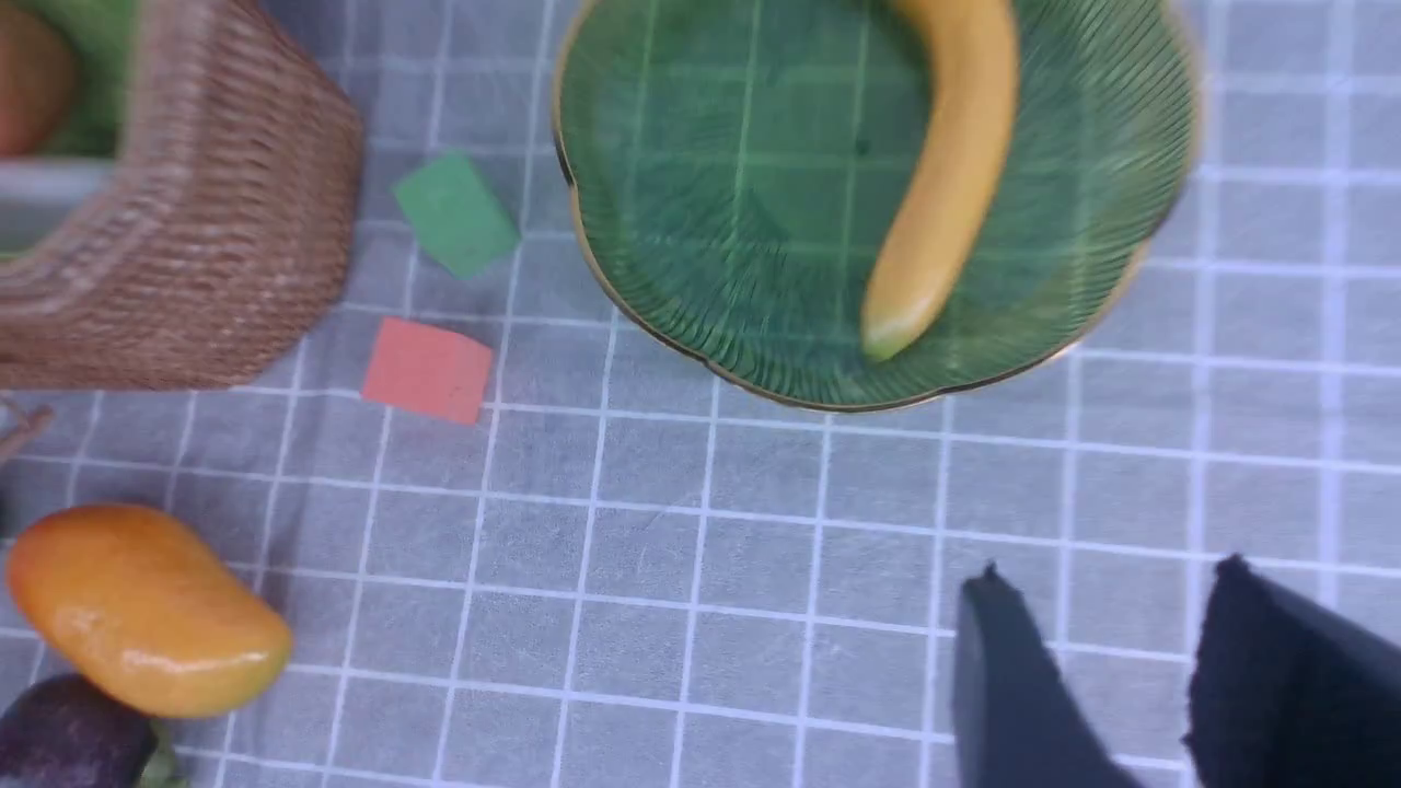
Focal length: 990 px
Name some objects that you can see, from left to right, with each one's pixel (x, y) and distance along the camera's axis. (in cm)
- brown round fruit: [39, 71], 42.3 cm
- purple eggplant: [64, 731], 38.4 cm
- orange mango: [130, 595], 38.8 cm
- brown wicker basket: [221, 231], 37.7 cm
- red block: [421, 369], 40.9 cm
- green block: [453, 215], 42.3 cm
- green glass bowl: [738, 172], 44.3 cm
- yellow banana: [972, 45], 39.6 cm

